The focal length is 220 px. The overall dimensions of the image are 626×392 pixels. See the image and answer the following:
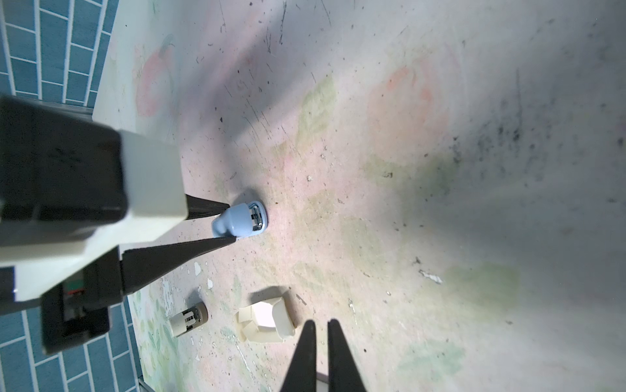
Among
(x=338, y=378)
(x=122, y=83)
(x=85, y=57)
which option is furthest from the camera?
(x=85, y=57)

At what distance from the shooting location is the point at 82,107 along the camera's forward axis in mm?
641

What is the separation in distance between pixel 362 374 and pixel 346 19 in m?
0.22

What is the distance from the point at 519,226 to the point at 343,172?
92 millimetres

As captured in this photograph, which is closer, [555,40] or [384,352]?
[555,40]

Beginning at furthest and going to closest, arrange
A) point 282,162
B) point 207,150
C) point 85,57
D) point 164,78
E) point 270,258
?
point 85,57 → point 164,78 → point 207,150 → point 270,258 → point 282,162

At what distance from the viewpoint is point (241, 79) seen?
204 millimetres

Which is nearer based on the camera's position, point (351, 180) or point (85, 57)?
point (351, 180)

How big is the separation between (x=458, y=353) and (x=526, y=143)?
102 millimetres

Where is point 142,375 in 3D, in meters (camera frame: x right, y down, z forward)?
(-0.501, 0.449, 0.622)

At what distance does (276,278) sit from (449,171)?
0.16 metres

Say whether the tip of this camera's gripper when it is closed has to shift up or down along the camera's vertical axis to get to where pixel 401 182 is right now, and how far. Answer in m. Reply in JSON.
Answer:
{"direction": "up", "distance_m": 0.063}

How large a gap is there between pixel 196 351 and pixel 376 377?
0.31m

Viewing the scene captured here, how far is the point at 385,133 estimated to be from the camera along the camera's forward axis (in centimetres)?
12.8

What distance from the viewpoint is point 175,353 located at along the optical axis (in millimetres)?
399

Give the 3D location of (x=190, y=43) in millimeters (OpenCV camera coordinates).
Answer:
(-147, -173, 253)

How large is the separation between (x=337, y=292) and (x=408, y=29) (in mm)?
156

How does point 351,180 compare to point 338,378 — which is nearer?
point 338,378

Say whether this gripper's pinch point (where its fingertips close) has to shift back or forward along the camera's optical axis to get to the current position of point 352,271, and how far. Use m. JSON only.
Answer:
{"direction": "forward", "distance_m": 0.057}

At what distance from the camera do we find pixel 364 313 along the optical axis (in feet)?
0.49

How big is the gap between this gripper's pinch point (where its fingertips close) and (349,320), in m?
0.07

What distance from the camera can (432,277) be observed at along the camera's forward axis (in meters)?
0.12

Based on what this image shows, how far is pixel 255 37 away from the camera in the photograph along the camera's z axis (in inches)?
7.31

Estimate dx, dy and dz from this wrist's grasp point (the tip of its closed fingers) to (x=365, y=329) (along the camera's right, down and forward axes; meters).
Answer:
(0.033, 0.029, 0.056)

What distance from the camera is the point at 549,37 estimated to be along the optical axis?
0.282 feet

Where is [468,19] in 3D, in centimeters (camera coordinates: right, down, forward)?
(6.8, -7.9, 10.0)

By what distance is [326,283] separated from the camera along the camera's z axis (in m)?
0.17
